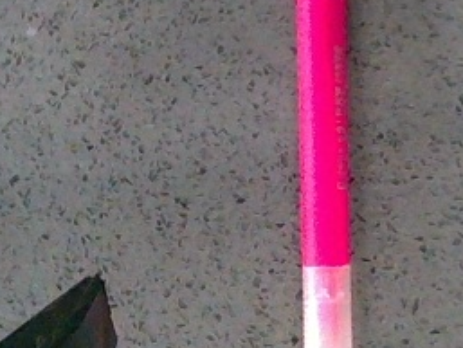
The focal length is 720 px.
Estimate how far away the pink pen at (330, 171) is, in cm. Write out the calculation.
True size ~ 1.5 cm
Opposite edges: (300, 172), (349, 171)
Apparent size = sqrt((349 - 300)**2 + (172 - 171)**2) = 49 px
Distance from the camera = focal length * true size / apparent size = 720 * 1.5 / 49 = 22.0 cm
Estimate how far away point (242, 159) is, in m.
0.241
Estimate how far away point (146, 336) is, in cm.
24.1
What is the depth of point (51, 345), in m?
0.084
